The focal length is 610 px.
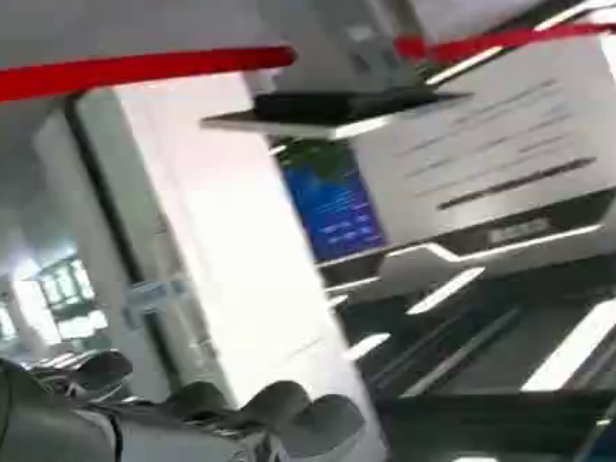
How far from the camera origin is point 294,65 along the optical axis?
3.825 ft

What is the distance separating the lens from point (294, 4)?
3.680 feet

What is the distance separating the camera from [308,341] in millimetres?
3446

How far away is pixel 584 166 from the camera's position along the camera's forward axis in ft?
16.88

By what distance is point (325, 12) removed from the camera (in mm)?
1093

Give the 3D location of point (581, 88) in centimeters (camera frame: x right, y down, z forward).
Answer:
(202.3, -107.5, 502.1)

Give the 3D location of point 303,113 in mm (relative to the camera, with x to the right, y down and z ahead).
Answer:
(-12, -200, 1062)

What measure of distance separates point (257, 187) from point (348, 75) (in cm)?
245.0

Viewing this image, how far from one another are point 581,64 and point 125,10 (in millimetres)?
3790

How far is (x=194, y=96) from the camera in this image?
3393 mm

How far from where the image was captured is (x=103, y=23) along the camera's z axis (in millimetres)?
2417

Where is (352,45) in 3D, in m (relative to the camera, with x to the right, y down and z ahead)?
(0.073, -0.323, 1.099)

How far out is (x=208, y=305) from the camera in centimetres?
309.1

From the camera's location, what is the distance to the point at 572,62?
5004mm
